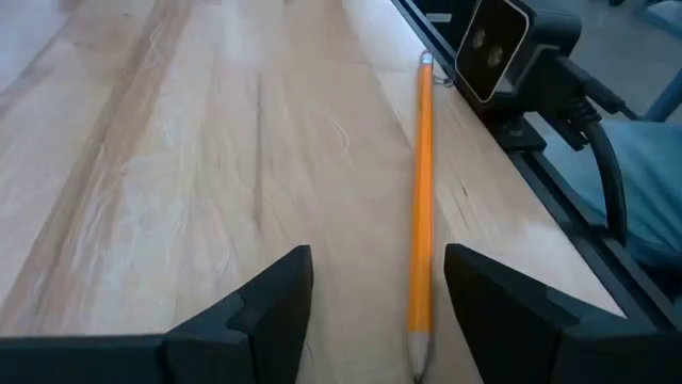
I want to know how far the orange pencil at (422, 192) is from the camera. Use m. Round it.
The orange pencil at (422, 192) sits about 0.13m away.
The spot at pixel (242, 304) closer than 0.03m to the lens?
no
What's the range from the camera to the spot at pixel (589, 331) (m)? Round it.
The spot at pixel (589, 331) sits about 0.06m away.
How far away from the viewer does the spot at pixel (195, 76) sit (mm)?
Looks like 175mm.
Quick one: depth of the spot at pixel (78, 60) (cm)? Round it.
It's 18cm away.
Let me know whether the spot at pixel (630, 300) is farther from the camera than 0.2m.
no
